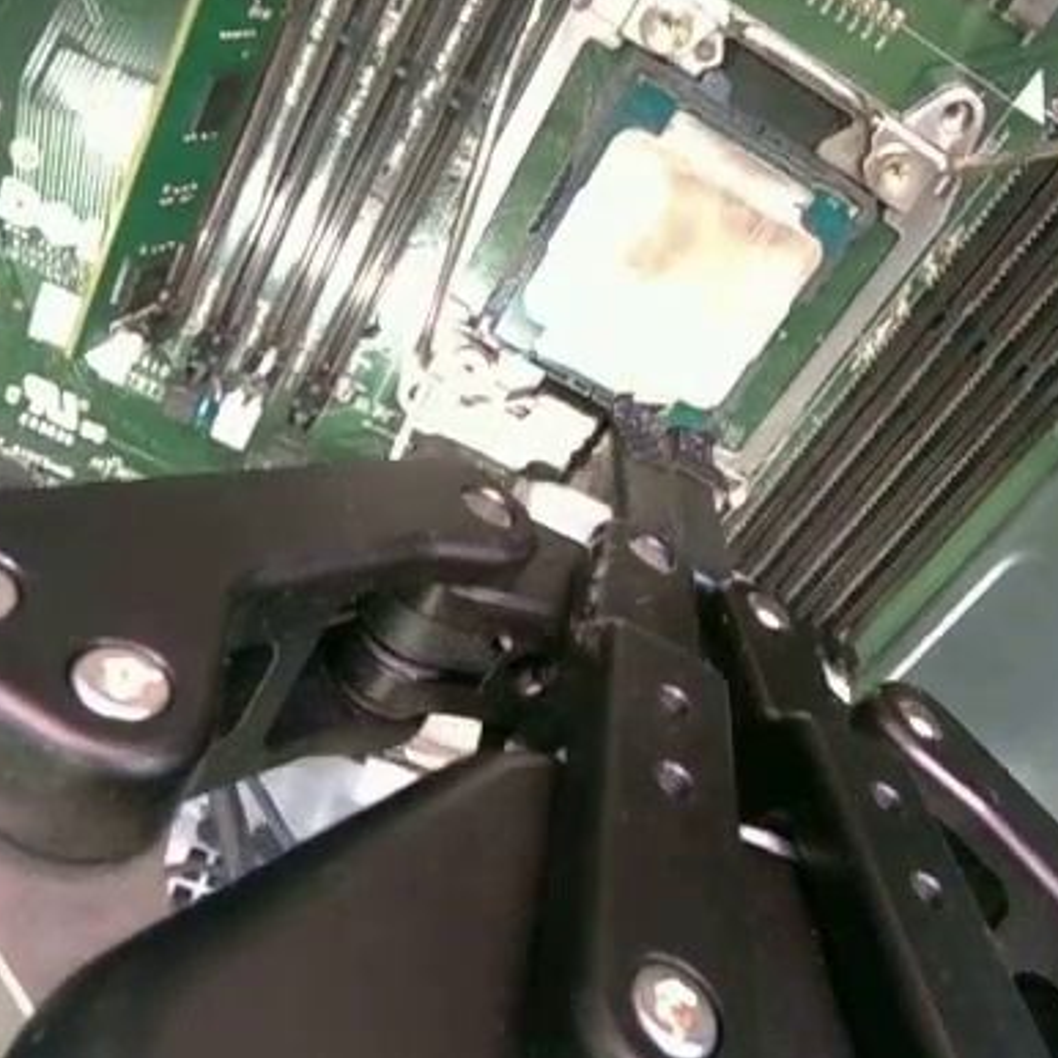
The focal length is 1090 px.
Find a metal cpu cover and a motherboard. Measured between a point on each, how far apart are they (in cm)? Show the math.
Metal cpu cover: at (683, 253), depth ≈ 19.1 cm
Motherboard: at (201, 179), depth ≈ 18.2 cm
Gap across the image ≈ 8.3 cm
Depth gap = 19.1 − 18.2 = 0.9 cm
Total distance = √(gap across the image² + depth gap²) = √(8.3² + 0.9²) = 8.3 cm
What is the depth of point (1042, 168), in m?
0.188
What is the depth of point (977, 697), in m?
0.216
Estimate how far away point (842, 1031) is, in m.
0.076
